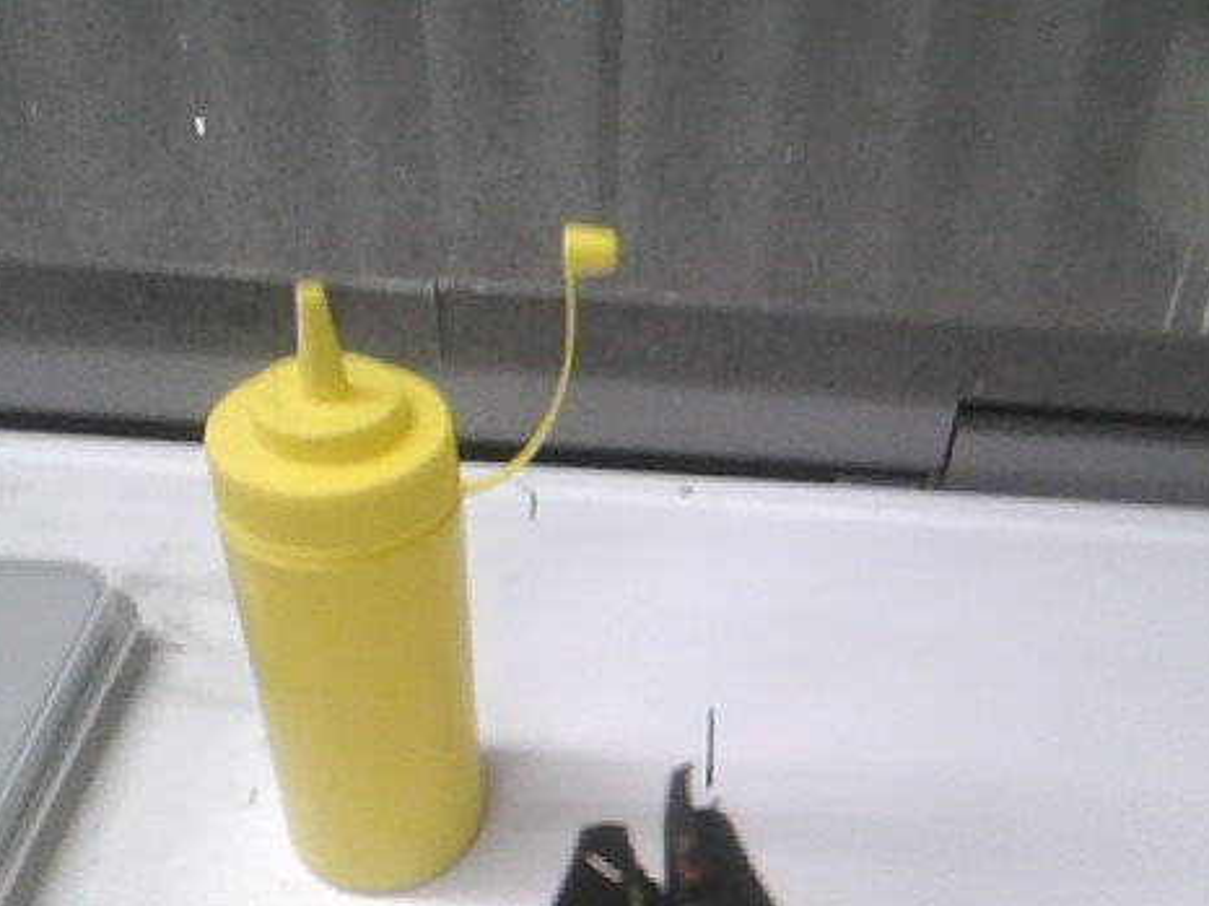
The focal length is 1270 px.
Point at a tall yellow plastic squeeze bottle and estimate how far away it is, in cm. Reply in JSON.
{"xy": [328, 450], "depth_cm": 30.1}
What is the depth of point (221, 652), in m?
0.483
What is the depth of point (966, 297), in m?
0.525
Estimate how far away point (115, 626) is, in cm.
45.7
